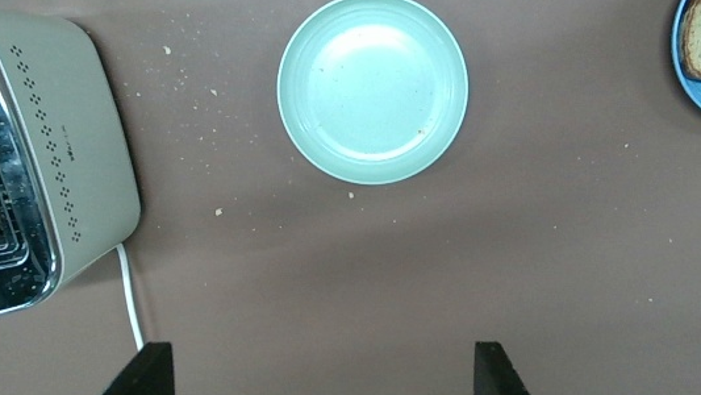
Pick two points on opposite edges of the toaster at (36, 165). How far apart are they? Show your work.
Physical span ≈ 25.0 cm
Edge pixels: (36, 16), (36, 303)
Span in the image = 303 - 16 = 287 px
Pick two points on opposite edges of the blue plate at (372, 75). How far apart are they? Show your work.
Physical span ≈ 19.8 cm
Edge pixels: (278, 88), (467, 88)
Span in the image = 467 - 278 = 189 px
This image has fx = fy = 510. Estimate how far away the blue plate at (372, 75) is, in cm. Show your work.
Depth = focal length · physical span / span in the image = 510 · 19.8 / 189 = 53.4 cm
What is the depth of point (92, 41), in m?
0.541
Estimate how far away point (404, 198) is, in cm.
57.7
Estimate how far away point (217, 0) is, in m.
0.535
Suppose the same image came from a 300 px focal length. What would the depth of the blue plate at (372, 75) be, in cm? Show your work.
Depth = focal length · physical span / span in the image = 300 · 19.8 / 189 = 31.4 cm
